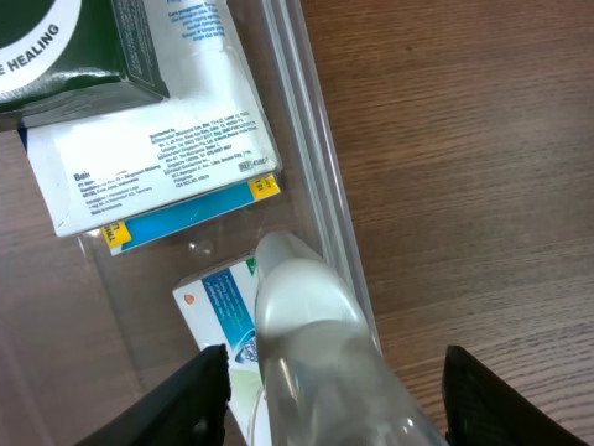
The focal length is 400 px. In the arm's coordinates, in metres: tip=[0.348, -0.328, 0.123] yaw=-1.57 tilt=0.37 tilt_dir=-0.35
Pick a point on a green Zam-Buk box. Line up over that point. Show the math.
Green Zam-Buk box: pixel (50, 60)
Going straight down, the gripper lands at: (335, 366)
Error right in the picture: about -0.073 m
Error up in the picture: about 0.074 m
Picture right, in the arm's axes = (cos(yaw), sin(yaw)) = (cos(-1.57), sin(-1.57)) = (0.001, -1.000)
Picture up, in the arm's axes = (-sin(yaw), cos(yaw)) = (1.000, 0.001)
Move = error right * picture right + error up * picture up = -0.073 * (0.001, -1.000) + 0.074 * (1.000, 0.001) = (0.074, 0.073) m
New position = tip + move = (0.348, -0.328) + (0.074, 0.073) = (0.422, -0.255) m
Distance to move = sqrt(0.074^2 + 0.073^2) = 0.104 m
Lined up to begin with (within 0.02 m)? 0.104 >= 0.02, so no
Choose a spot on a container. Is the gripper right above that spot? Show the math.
Container: pixel (67, 336)
Going straight down, the gripper lands at: (335, 366)
Error right in the picture: about -0.129 m
Error up in the picture: about -0.042 m, ignoring height (the point only appears above the landing spot because of the viewpoint)
Picture right, in the arm's axes = (cos(yaw), sin(yaw)) = (cos(-1.57), sin(-1.57)) = (0.001, -1.000)
Picture up, in the arm's axes = (-sin(yaw), cos(yaw)) = (1.000, 0.001)
Move = error right * picture right + error up * picture up = -0.129 * (0.001, -1.000) + (-0.042) * (1.000, 0.001) = (-0.042, 0.129) m
New position = tip + move = (0.348, -0.328) + (-0.042, 0.129) = (0.306, -0.199) m
Distance to move = sqrt((-0.042)^2 + 0.129^2) = 0.136 m
Lined up (within 0.02 m)? 0.136 >= 0.02, so no
